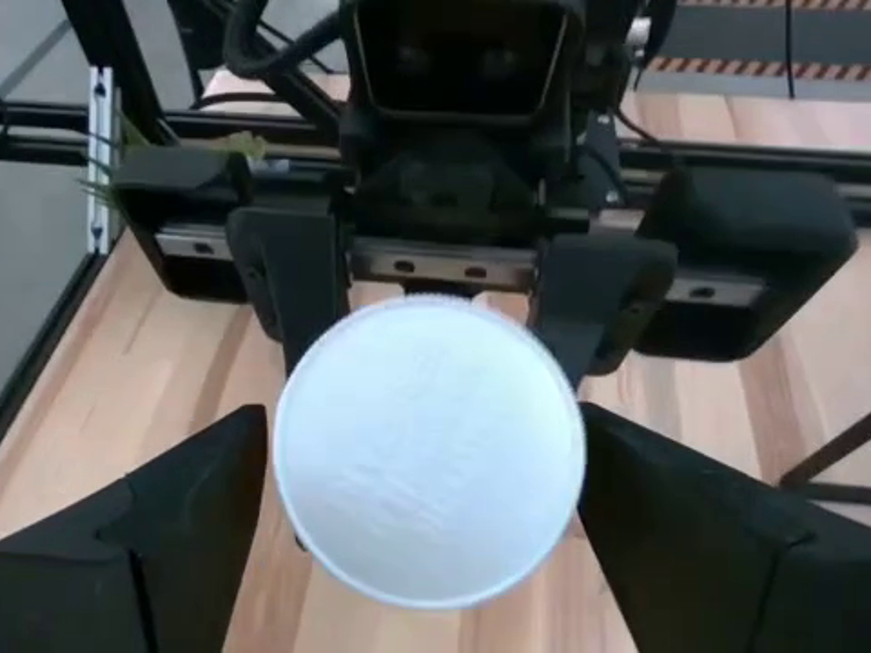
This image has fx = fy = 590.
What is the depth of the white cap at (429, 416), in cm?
8.3
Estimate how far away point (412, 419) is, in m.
0.084
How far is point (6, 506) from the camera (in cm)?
37.4
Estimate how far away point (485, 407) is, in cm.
8.4
